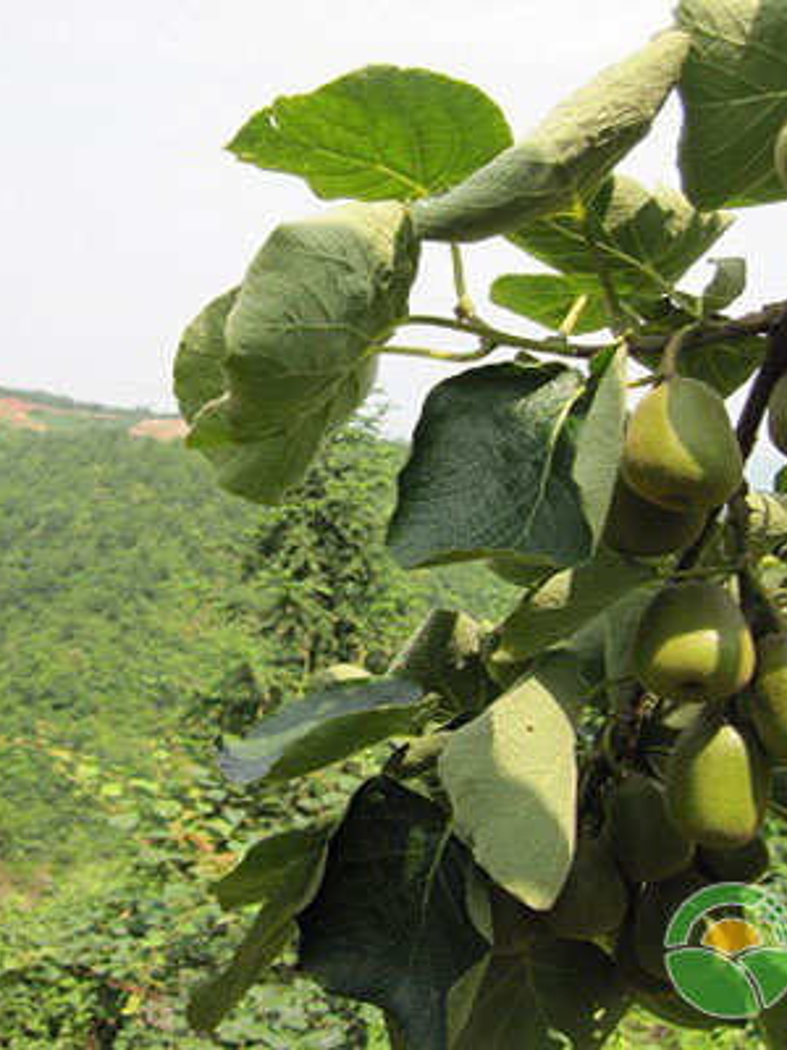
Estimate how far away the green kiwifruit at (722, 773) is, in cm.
53.0
